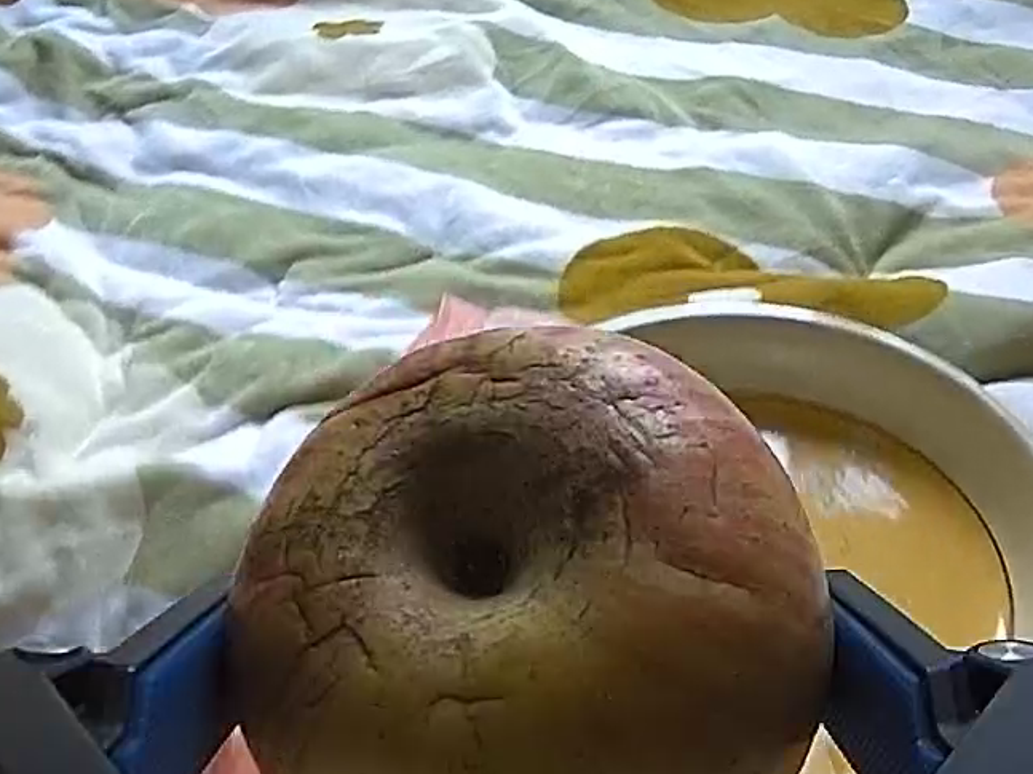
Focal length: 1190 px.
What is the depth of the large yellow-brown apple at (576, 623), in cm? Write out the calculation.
True size ≈ 6.2 cm
Opposite edges: (231, 633), (829, 617)
Size in pixels = √((829 - 231)² + (633 - 617)²) = 598 px
Depth = focal length × true size / size in pixels = 1190 × 6.2 / 598 = 12.3 cm
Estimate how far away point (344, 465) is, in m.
0.13
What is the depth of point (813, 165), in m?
0.89
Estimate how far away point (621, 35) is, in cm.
103.1
